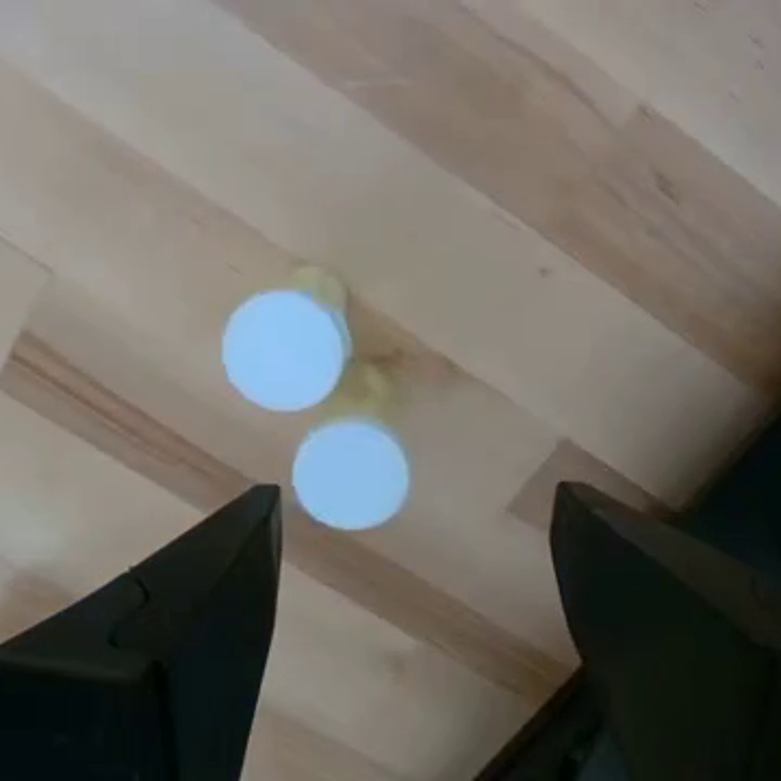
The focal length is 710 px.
- gripper opening for the pale blue cap at pixel (287,339): 2.6 cm
- the pale blue cap at pixel (287,339) depth estimate: 14.7 cm
